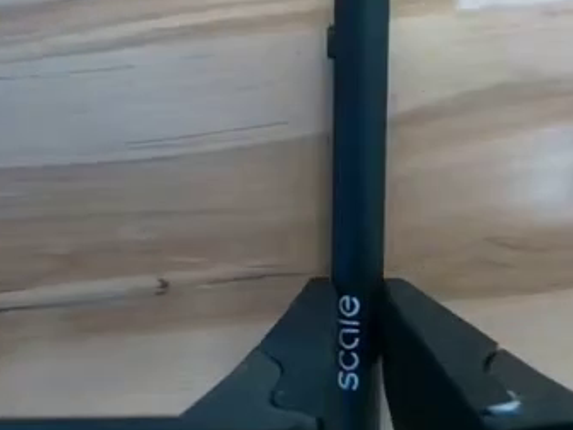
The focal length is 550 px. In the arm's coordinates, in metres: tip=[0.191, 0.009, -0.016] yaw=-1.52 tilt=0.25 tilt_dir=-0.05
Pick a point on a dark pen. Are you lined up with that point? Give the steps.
Dark pen: at (357, 156)
Going straight down, the gripper lands at: (370, 307)
Gap right in the picture ≈ -0.003 m
Gap up in the picture ≈ 0.030 m
Picture right, in the arm's axes = (cos(yaw), sin(yaw)) = (cos(-1.52), sin(-1.52)) = (0.051, -0.999)
Picture up, in the arm's axes = (-sin(yaw), cos(yaw)) = (0.999, 0.051)
Move = gap right · picture right + gap up · picture up = -0.003 · (0.051, -0.999) + 0.030 · (0.999, 0.051) = (0.030, 0.005) m
New position = tip + move = (0.191, 0.009) + (0.030, 0.005) = (0.221, 0.014) m
Distance to move = √(0.030² + 0.005²) = 0.030 m
Lined up (within 0.02 m)? 0.030 ≥ 0.02, so no
